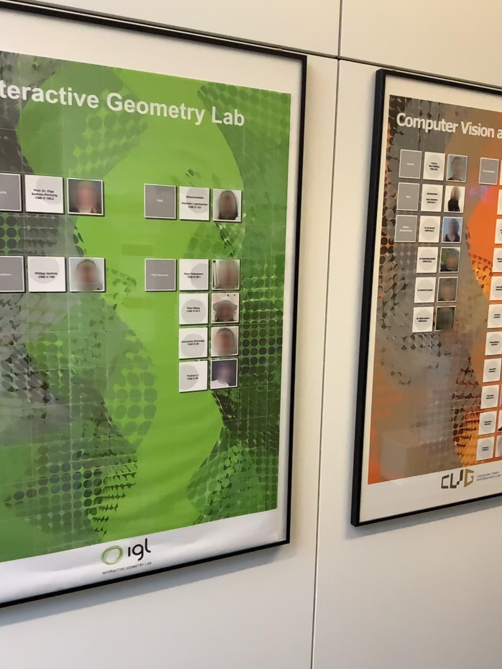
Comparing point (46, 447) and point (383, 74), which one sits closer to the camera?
point (46, 447)

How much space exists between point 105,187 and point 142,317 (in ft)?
1.01

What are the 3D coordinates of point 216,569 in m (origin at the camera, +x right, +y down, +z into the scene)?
(-0.09, 0.64, 1.64)

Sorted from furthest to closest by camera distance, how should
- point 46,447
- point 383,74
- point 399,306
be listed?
point 399,306
point 383,74
point 46,447

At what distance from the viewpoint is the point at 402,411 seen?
1.82 m

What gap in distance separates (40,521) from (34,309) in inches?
19.3

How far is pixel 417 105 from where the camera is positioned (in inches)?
66.1

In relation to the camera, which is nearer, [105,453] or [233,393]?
[105,453]

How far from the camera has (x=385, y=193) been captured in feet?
5.48

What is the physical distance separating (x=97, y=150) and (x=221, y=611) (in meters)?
1.25

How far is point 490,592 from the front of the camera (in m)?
2.17

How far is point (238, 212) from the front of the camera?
1.49m

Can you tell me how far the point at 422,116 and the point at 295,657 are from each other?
162cm

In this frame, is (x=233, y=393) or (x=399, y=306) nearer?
(x=233, y=393)

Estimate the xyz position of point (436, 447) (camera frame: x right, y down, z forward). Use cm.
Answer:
(59, 36, 191)

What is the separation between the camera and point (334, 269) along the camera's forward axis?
1660 millimetres

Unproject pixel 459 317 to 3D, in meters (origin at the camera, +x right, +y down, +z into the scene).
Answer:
(0.65, -0.05, 1.87)

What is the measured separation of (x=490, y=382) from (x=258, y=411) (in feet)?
2.74

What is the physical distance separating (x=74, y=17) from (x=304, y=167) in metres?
0.63

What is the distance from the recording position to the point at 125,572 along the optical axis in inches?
59.1

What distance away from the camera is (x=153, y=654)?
63.1 inches

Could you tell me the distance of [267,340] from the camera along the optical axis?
5.15 feet

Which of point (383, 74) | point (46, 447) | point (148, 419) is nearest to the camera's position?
point (46, 447)
